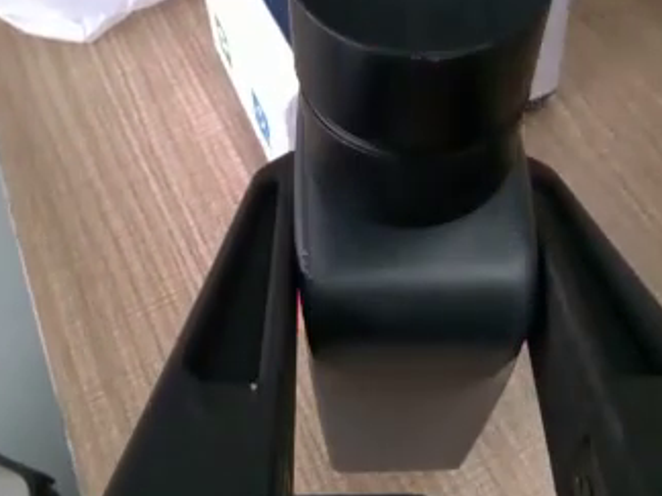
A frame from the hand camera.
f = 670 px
pixel column 585, row 62 depth: 25.0 cm.
depth at pixel column 195, row 237: 22.5 cm.
distance from pixel column 115, row 390 to pixel column 585, row 62: 20.4 cm.
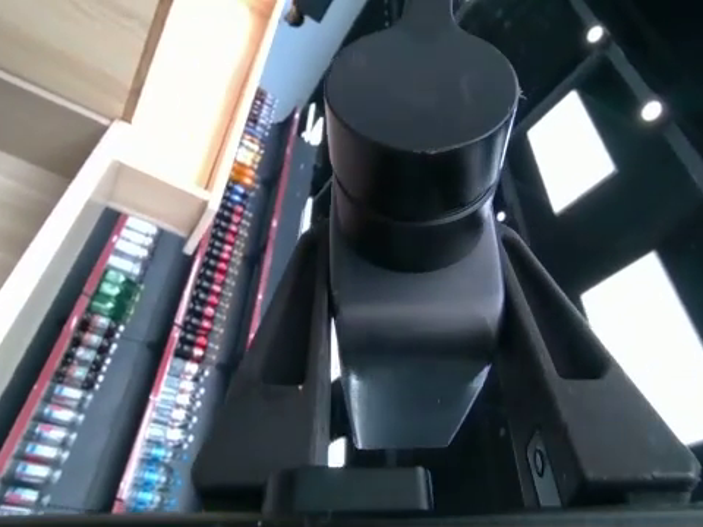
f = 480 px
pixel column 142, row 22 depth: 65.0 cm.
depth at pixel column 51, row 66: 69.4 cm.
distance from pixel column 459, row 208 to pixel column 423, row 128: 1.7 cm.
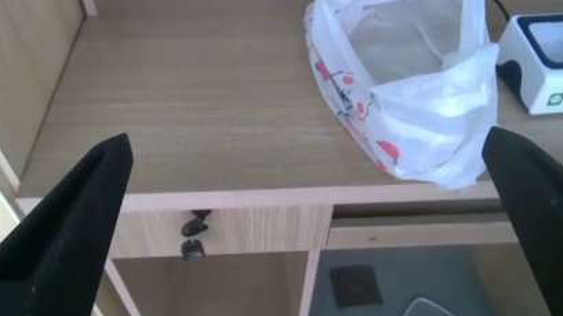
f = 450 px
pixel column 61, row 112 depth: 48.4 cm.
depth at pixel column 326, row 217: 49.6 cm.
distance from pixel column 226, row 83 to pixel column 547, row 61: 34.9 cm.
